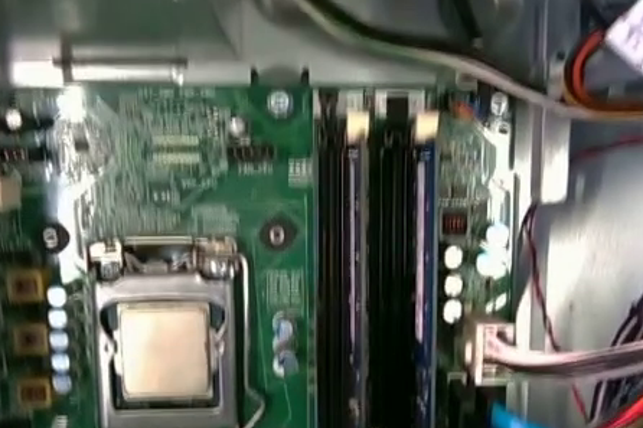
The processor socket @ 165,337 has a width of 3.0 cm.
